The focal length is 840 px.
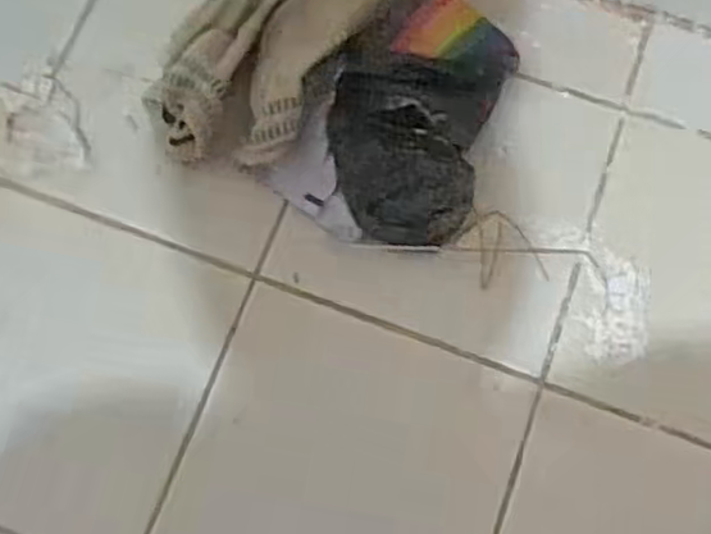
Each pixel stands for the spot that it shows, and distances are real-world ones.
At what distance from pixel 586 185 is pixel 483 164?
7.2 centimetres

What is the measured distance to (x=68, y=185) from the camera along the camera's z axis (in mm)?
583

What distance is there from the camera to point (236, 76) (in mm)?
560

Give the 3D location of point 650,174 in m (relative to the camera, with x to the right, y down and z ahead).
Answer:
(0.203, -0.064, 0.568)

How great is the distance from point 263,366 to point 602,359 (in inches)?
8.69

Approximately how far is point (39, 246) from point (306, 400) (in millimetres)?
211

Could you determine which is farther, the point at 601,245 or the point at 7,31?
the point at 7,31

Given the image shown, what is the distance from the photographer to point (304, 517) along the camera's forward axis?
1.841ft

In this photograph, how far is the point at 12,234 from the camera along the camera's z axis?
0.58m

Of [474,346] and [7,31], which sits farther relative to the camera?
[7,31]

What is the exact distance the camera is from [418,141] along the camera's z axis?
55.1 cm

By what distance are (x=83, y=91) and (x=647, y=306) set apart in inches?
16.60

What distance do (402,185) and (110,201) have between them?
205 mm

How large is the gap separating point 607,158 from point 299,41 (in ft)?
0.75

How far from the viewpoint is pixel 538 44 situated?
59.6 cm

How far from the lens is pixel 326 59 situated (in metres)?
0.54

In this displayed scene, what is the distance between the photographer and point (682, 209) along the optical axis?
0.56m

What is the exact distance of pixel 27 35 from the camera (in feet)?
2.10

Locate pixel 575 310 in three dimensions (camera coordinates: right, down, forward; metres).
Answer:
(0.144, 0.028, 0.550)

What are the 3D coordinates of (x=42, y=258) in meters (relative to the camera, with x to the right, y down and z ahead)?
(-0.213, -0.007, 0.580)
